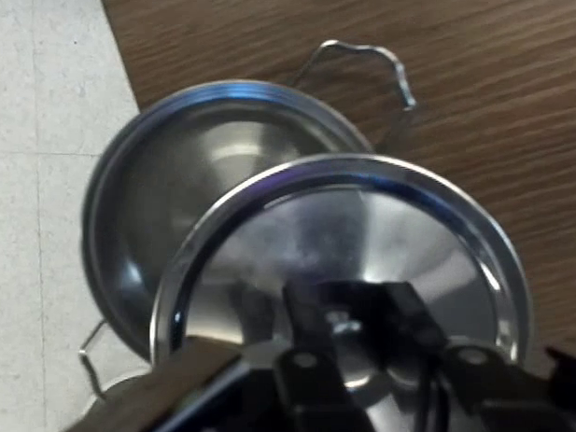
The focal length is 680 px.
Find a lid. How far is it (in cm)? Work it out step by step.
Position in the image: (343, 216)
Edges: (172, 259), (516, 256)
Size in pixels = √((516 − 172)² + (259 − 256)²) = 344 px
Real size ≈ 9.3 cm
Distance = focal length × real size / size in pixels = 680 × 9.3 / 344 = 18.4 cm
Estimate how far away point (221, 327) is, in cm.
18.8
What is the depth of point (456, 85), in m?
0.230
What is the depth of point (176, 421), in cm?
10.8
